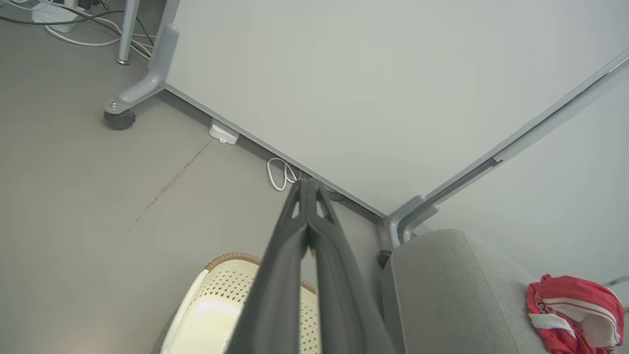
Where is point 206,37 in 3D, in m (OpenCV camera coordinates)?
(-0.284, -0.347, 0.618)

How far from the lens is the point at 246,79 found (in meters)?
0.677

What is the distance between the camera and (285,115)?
0.734 meters

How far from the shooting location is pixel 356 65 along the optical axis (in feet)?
2.065

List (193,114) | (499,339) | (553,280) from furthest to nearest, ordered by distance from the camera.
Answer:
1. (193,114)
2. (553,280)
3. (499,339)

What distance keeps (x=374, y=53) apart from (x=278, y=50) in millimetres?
249

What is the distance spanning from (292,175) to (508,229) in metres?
0.893

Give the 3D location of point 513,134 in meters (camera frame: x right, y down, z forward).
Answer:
(0.604, -0.105, 0.707)

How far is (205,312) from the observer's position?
443 mm

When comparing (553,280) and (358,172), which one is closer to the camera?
(553,280)

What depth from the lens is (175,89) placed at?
0.712 m

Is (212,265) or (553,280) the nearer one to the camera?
(212,265)

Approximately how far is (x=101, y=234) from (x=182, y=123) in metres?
0.408

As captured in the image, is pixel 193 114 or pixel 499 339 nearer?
pixel 499 339

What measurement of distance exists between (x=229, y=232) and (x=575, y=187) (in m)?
1.138

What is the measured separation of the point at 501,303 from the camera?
45.9 centimetres

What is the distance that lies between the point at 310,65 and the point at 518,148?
2.259ft

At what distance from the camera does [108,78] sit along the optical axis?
27.03 inches

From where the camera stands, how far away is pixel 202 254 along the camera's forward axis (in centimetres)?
52.5

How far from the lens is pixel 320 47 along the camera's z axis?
61.2 centimetres

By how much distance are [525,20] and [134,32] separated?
1.261m

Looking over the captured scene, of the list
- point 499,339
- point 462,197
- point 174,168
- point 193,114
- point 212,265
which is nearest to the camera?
point 212,265

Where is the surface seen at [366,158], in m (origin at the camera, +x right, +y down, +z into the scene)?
(0.177, -0.038, 0.806)
